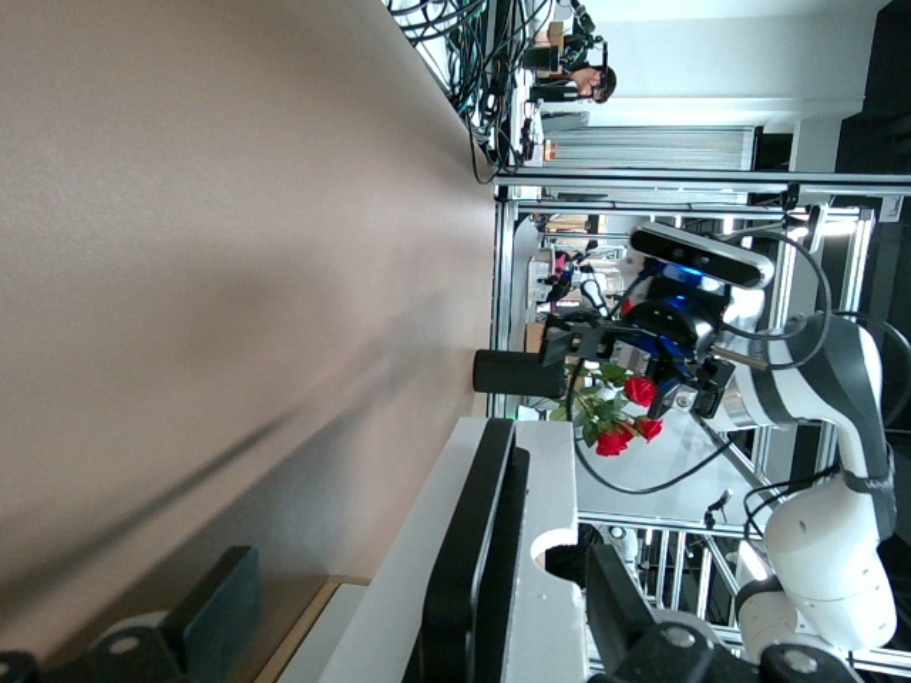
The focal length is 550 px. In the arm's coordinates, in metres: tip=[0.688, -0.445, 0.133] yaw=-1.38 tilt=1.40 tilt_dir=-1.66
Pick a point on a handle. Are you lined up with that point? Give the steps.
Handle: at (470, 571)
Spot straight below the gripper: (425, 556)
Gap right in the picture ≈ -0.003 m
Gap up in the picture ≈ 0.000 m
Picture right, in the arm's axes = (cos(yaw), sin(yaw)) = (cos(-1.38), sin(-1.38)) = (0.190, -0.982)
Picture up, in the arm's axes = (-sin(yaw), cos(yaw)) = (0.982, 0.190)
Move = gap right × picture right + gap up × picture up = -0.003 × (0.190, -0.982) + 0.000 × (0.982, 0.190) = (-0.001, 0.003) m
Target = tip + move = (0.688, -0.445) + (-0.001, 0.003) = (0.687, -0.442) m
Length of the move = √((-0.001)² + 0.003²) = 0.003 m
Lined up (within 0.02 m)? 0.003 < 0.02, so yes
